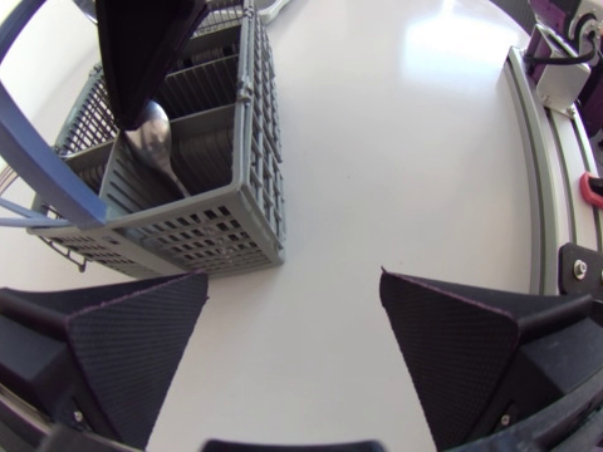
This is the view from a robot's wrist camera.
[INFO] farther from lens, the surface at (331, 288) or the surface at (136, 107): the surface at (331, 288)
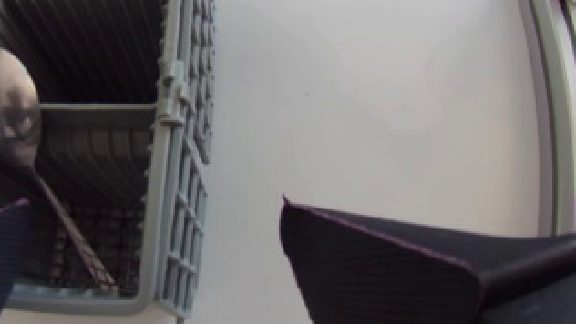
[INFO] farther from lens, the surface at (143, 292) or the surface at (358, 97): the surface at (358, 97)
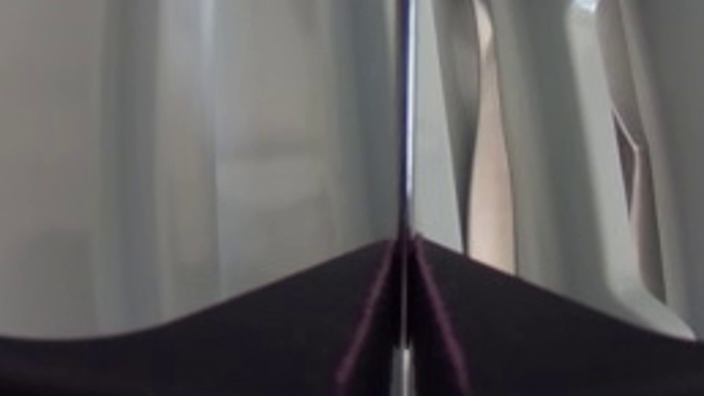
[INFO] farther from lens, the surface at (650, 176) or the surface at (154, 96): the surface at (650, 176)
